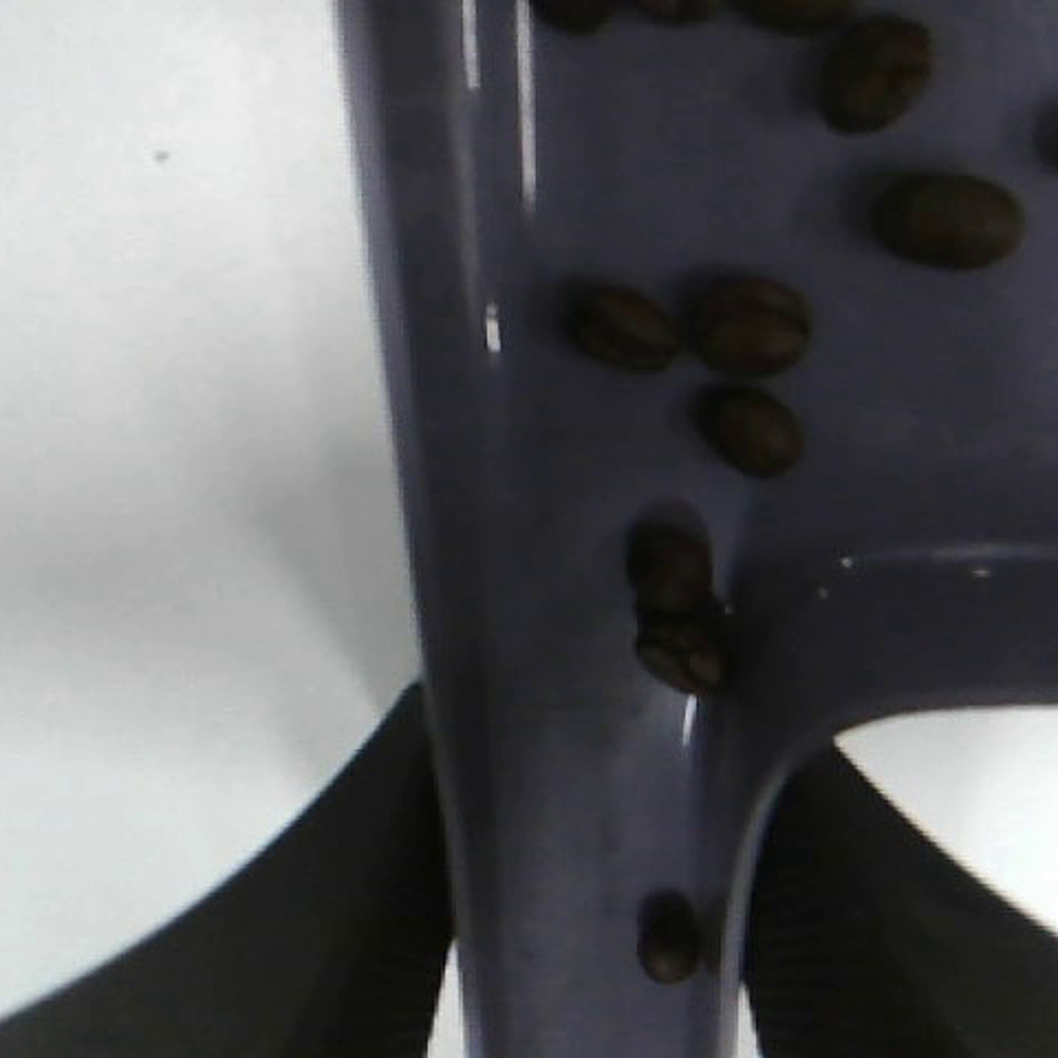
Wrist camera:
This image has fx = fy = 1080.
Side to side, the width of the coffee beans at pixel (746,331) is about 1.1 centimeters.
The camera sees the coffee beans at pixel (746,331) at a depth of 9.5 centimeters.
